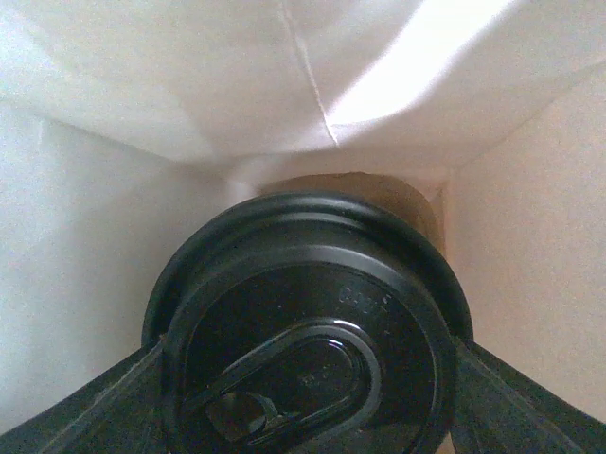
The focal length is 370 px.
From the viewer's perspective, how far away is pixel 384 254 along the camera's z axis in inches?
3.55

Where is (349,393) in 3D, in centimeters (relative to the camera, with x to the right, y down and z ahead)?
(1.3, 4.1, 9.2)

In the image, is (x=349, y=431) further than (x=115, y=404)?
Yes

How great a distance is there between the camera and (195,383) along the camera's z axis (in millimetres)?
90

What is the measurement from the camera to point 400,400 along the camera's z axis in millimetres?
92

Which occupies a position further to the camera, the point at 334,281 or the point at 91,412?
the point at 334,281

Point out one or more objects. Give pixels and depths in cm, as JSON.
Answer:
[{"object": "takeout coffee", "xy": [312, 303], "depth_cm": 8.8}]

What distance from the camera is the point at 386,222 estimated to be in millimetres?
98

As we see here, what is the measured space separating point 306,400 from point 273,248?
40mm

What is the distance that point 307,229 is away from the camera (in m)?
0.093

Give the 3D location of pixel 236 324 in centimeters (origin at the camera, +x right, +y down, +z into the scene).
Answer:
(-1.5, 2.3, 8.9)

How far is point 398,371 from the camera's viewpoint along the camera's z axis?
0.091m

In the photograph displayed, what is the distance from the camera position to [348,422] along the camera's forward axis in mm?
91

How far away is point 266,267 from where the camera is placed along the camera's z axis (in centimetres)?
8.5

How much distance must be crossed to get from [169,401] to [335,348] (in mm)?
42

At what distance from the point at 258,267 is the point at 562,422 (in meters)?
0.061

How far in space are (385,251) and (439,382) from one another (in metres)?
0.035
